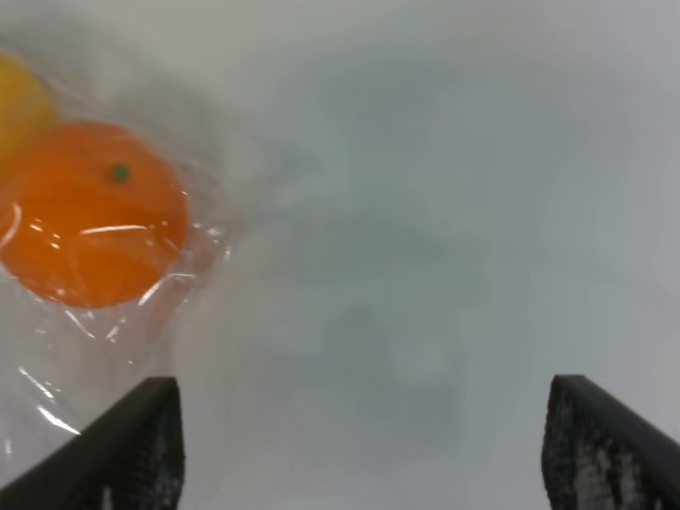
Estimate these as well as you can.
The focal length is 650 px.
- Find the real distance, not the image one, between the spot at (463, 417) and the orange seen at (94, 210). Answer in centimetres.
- 16.9 centimeters
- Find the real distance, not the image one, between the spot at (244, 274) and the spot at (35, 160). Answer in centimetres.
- 9.8 centimeters
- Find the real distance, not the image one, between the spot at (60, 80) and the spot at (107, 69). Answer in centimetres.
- 2.5 centimeters
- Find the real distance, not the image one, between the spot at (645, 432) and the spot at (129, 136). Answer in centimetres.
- 22.8 centimeters
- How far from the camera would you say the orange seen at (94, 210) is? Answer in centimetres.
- 24.6 centimeters
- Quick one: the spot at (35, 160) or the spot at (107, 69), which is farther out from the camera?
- the spot at (107, 69)
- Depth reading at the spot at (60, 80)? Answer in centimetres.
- 33.6 centimeters
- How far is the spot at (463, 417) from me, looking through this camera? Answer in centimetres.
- 27.2 centimeters
